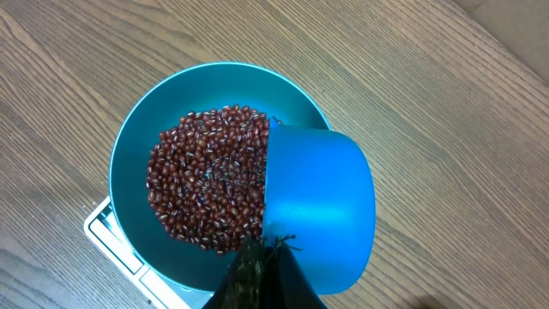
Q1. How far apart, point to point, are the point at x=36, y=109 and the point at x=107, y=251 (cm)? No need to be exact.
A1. Best guess: 17 cm.

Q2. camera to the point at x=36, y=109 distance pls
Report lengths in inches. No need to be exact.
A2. Approximately 12 in.

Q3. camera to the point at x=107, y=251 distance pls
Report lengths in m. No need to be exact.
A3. About 0.27 m.

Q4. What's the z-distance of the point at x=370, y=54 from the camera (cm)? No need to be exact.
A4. 32 cm, roughly.

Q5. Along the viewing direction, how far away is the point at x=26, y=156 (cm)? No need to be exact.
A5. Roughly 29 cm.

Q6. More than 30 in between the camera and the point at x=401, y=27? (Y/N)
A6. N

